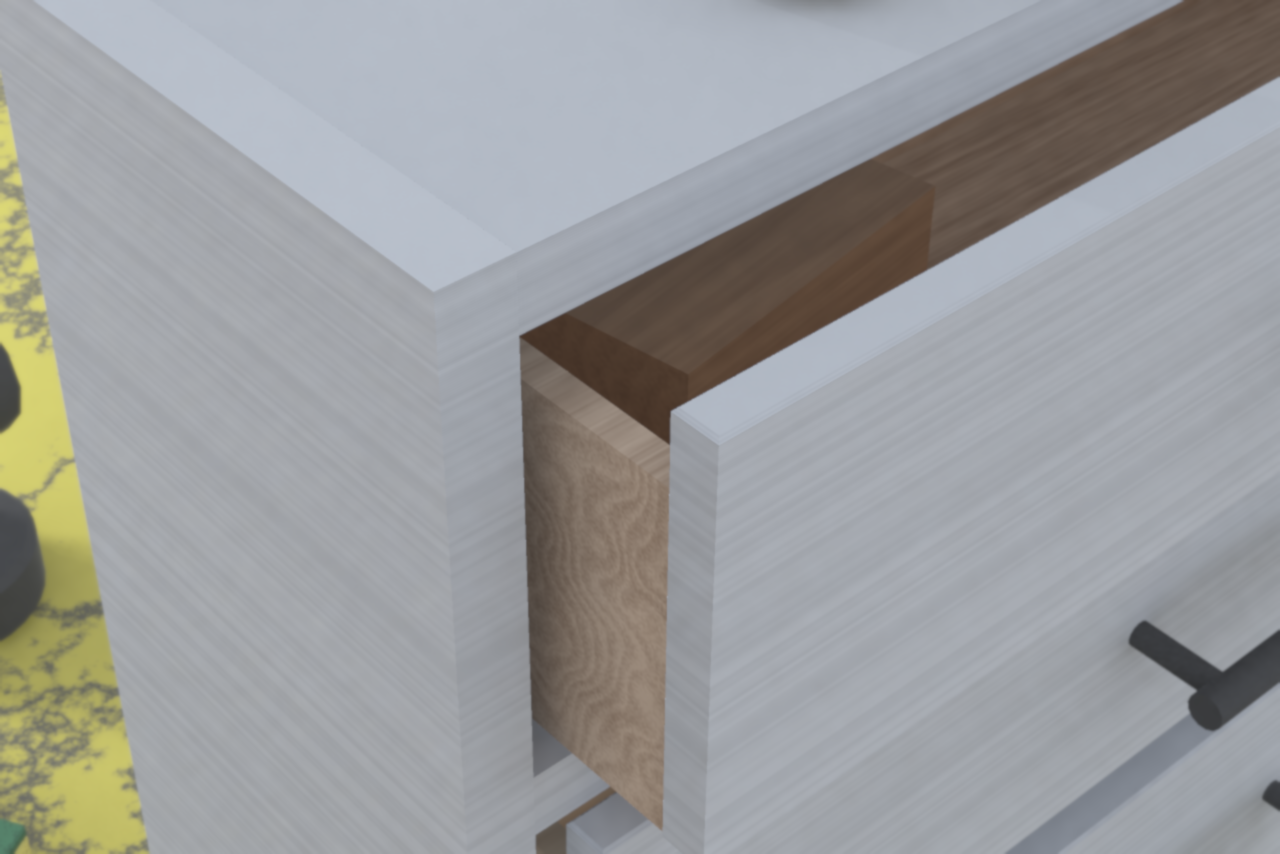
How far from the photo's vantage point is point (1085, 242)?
0.438 metres

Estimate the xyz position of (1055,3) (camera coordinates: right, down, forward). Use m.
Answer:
(0.084, -0.086, 0.469)

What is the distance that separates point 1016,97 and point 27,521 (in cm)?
60.2

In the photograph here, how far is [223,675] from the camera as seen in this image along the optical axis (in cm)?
54.1

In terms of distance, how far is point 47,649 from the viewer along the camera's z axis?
1.090 m

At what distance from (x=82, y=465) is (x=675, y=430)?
21.1cm

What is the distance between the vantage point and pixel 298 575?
18.96 inches

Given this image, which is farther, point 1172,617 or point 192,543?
point 1172,617

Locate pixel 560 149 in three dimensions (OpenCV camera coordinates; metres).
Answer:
(-0.014, -0.050, 0.421)

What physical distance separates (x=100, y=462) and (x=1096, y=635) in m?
0.256

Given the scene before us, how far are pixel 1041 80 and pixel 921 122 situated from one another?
244 millimetres

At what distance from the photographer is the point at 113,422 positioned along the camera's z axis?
0.527 meters

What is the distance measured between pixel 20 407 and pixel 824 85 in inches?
27.56

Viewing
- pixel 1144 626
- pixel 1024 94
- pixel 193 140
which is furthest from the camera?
pixel 1024 94

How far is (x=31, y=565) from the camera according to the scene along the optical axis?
3.589 ft

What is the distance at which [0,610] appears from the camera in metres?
1.079

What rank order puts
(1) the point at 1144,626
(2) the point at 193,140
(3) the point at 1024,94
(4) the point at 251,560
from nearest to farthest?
1. (2) the point at 193,140
2. (4) the point at 251,560
3. (1) the point at 1144,626
4. (3) the point at 1024,94

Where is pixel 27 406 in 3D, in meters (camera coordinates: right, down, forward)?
(-0.324, -0.011, 1.231)

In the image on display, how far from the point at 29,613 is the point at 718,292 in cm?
69.4

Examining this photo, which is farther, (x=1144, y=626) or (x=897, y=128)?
(x=1144, y=626)

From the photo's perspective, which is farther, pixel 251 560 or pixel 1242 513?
pixel 1242 513

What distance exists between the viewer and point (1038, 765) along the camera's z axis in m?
0.618

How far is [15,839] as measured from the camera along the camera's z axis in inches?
37.90
